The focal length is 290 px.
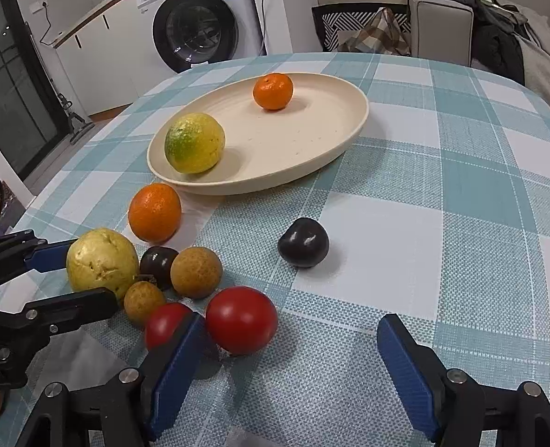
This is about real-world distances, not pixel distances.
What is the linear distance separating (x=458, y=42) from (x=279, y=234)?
917 mm

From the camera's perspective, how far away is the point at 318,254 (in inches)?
5.54

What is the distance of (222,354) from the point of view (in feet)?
0.42

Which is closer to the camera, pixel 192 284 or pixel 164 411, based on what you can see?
pixel 164 411

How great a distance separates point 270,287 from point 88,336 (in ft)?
0.43

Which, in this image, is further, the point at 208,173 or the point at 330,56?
the point at 330,56

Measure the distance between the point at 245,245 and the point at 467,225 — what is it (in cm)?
13.9

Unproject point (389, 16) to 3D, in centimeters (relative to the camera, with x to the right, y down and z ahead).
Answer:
(56.6, -109.9, 110.8)

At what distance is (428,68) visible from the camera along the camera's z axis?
32.5 centimetres

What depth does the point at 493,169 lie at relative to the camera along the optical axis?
6.83 inches

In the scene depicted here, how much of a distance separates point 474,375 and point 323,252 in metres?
0.10

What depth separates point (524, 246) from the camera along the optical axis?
12.6 centimetres

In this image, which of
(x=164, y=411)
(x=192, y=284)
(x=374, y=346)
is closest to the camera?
(x=164, y=411)

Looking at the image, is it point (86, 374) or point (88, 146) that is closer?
point (86, 374)

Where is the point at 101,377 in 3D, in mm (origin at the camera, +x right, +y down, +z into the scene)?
(-107, 89, 130)

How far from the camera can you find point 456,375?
0.07 meters

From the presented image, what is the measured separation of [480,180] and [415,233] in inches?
3.17

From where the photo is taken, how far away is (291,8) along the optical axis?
3.239ft

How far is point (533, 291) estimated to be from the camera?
107mm

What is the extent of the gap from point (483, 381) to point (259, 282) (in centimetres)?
12.8

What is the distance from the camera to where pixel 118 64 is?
4.742 feet

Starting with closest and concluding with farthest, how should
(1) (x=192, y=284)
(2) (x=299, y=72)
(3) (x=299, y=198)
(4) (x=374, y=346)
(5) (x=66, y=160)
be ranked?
(4) (x=374, y=346), (1) (x=192, y=284), (3) (x=299, y=198), (2) (x=299, y=72), (5) (x=66, y=160)

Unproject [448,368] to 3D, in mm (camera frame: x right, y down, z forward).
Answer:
(78, 64, 99)
